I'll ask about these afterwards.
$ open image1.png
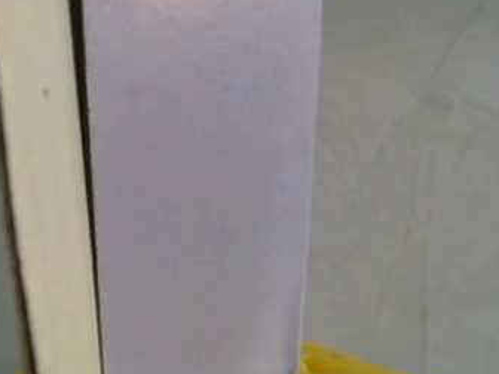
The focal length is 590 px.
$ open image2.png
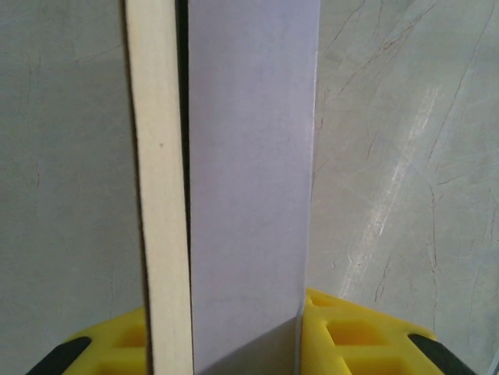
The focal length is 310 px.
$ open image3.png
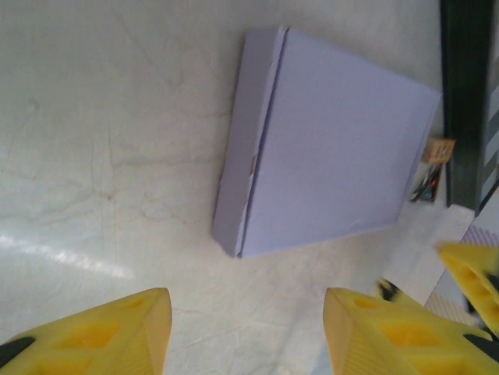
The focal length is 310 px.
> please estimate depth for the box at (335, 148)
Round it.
8 inches
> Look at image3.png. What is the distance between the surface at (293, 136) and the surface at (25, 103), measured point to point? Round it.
5 inches
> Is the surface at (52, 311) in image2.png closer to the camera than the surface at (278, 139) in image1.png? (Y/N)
N
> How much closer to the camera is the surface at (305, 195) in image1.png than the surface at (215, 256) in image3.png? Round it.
6 inches
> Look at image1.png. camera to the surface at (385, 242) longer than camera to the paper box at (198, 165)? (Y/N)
Y
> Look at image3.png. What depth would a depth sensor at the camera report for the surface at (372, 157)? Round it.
9 inches
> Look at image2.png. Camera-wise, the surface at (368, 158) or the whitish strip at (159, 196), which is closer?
The whitish strip at (159, 196)
